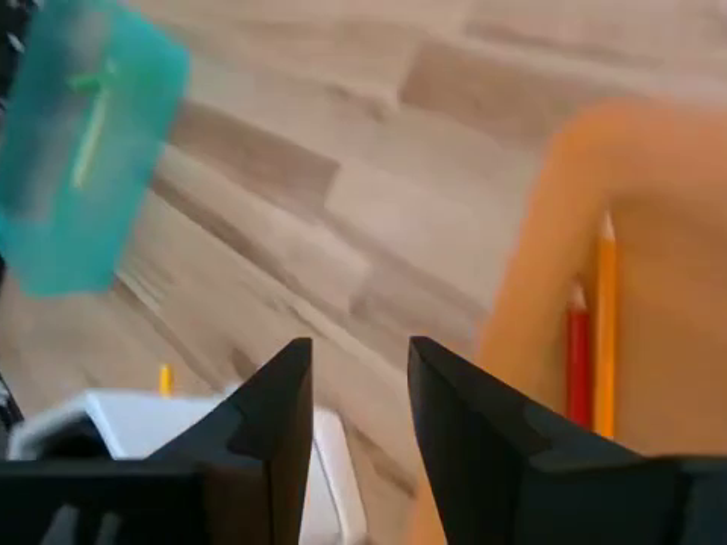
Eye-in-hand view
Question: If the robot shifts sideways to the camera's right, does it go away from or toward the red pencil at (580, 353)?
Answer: Toward.

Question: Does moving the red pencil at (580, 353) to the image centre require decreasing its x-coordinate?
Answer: Yes.

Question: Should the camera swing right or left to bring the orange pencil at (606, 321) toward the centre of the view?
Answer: Right.

